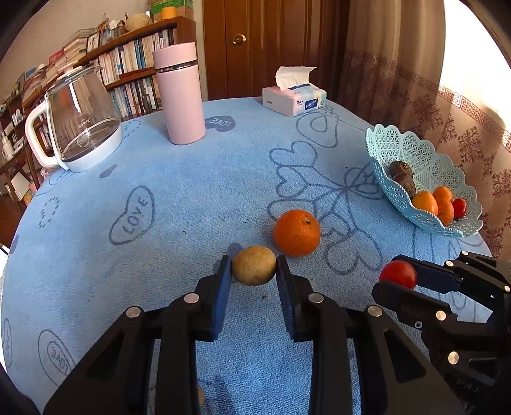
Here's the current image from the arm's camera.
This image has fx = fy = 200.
<question>width of the small brown fruit at x=252, y=267? A rough figure will do.</question>
<answer>3cm</answer>
<question>I'm about to grab the orange at x=297, y=231. How wide is it? A rough figure will do.</question>
<answer>4cm</answer>
<question>Work out whether the brown kiwi-like fruit at x=396, y=167 or the orange at x=297, y=231 is the more distant one.</question>
<answer>the brown kiwi-like fruit</answer>
